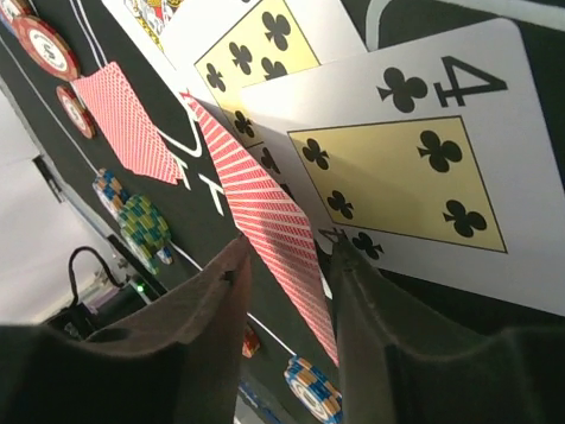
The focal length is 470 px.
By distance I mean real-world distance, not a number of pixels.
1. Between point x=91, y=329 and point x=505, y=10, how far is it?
approx 53.1 cm
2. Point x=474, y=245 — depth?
Its depth is about 10.4 cm.
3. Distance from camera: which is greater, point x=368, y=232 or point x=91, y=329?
Point x=91, y=329 is more distant.
